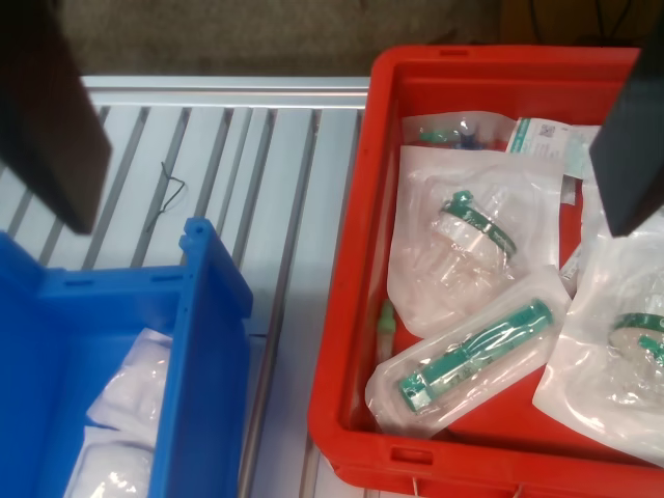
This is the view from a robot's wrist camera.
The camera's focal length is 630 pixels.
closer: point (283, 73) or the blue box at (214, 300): blue box at (214, 300)
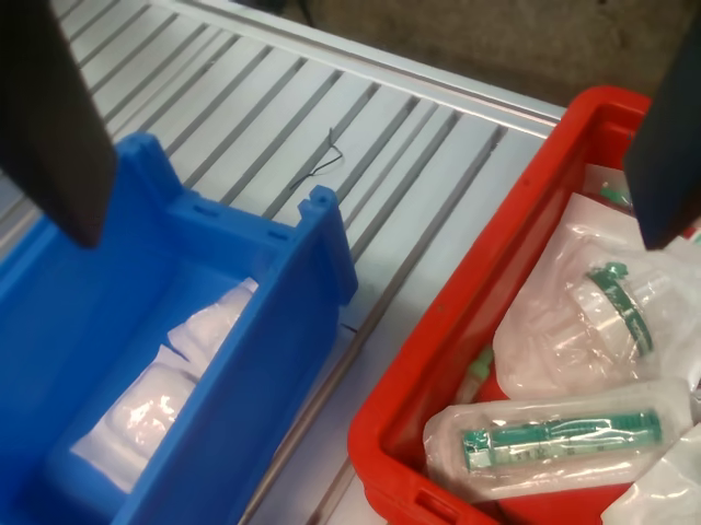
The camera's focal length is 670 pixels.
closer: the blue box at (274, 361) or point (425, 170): blue box at (274, 361)
